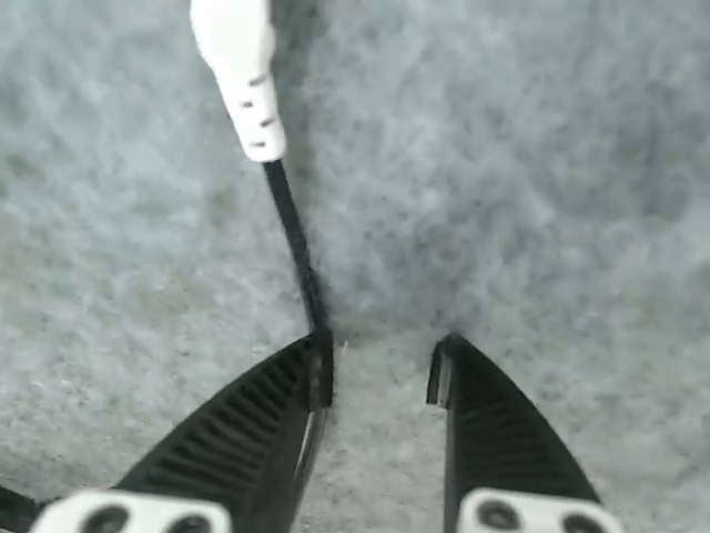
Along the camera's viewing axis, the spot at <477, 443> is 0.09 meters out.
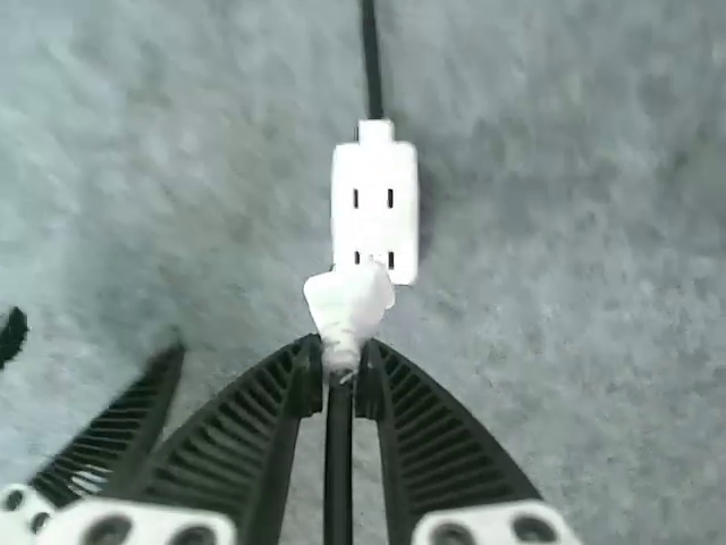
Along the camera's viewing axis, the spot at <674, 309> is 0.19 meters out.
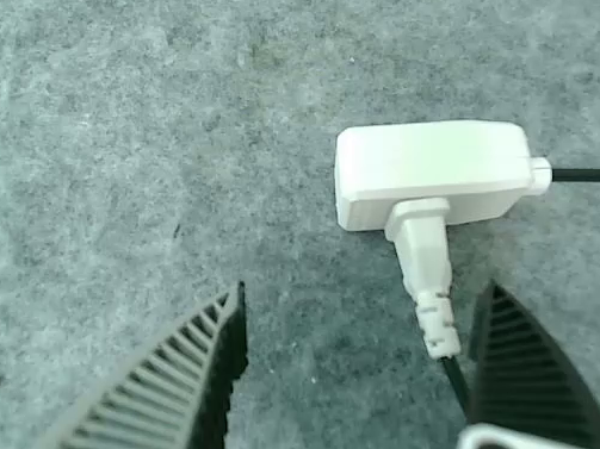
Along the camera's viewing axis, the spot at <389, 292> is 0.15 meters out.
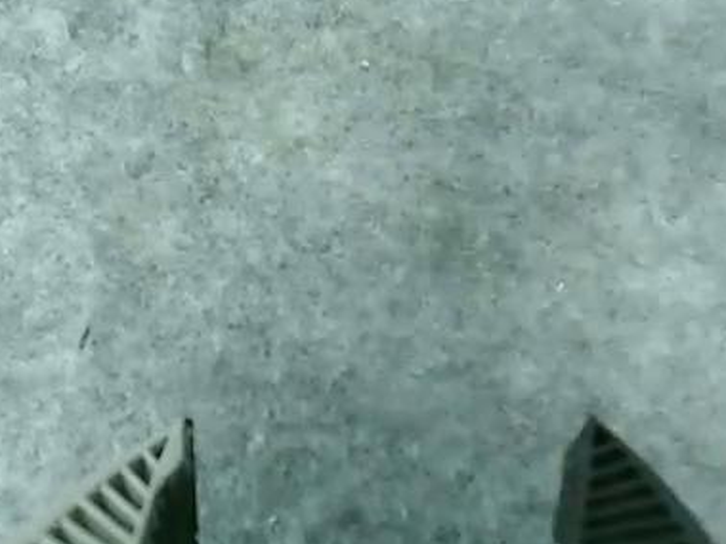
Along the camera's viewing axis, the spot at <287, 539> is 0.15 meters out.
